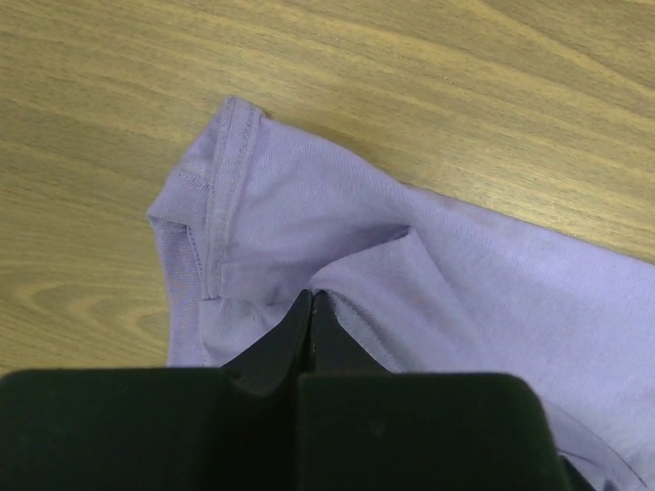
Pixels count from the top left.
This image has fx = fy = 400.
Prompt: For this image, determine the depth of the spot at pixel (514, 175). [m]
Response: Approximately 0.166 m.

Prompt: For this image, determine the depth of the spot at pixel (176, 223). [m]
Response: Approximately 0.161 m.

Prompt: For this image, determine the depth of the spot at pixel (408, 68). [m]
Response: Approximately 0.154 m.

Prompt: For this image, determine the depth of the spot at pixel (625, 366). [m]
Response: Approximately 0.190 m.

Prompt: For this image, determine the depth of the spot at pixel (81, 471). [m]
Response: Approximately 0.029 m.

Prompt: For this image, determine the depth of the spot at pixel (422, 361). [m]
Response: Approximately 0.179 m.

